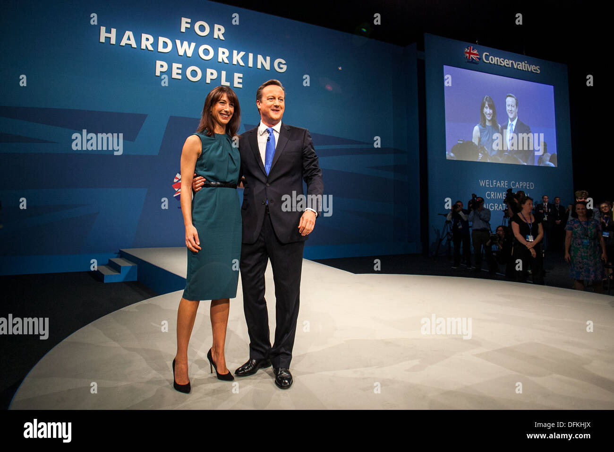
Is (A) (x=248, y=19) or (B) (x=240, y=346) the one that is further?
(A) (x=248, y=19)

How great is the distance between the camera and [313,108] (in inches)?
291

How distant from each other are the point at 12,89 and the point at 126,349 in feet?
17.1

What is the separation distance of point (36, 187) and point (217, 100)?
5.11 metres

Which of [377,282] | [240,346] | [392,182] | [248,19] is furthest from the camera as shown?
[392,182]

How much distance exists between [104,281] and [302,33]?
18.2 ft

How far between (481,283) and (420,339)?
1.96m

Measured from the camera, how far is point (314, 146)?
7.35m

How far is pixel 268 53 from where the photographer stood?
23.0ft

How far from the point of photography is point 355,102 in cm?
784

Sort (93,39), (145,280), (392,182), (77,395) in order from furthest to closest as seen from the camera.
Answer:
1. (392,182)
2. (93,39)
3. (145,280)
4. (77,395)

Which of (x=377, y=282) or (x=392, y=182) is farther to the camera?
(x=392, y=182)

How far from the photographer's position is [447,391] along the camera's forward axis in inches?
57.5

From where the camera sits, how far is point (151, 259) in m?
4.84

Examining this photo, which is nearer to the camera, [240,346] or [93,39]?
[240,346]

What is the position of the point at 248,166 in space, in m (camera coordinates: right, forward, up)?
(-0.26, 1.69, 0.26)

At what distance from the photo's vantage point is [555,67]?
399 inches

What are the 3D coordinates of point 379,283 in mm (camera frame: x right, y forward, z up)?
(676, 3631, -543)

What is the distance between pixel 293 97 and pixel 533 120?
6.36m

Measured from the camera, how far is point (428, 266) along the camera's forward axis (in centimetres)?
671

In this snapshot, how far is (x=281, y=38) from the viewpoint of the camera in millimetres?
7141

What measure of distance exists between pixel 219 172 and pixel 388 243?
6.86m

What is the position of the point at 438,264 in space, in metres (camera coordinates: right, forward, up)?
(2.38, 7.01, -0.70)
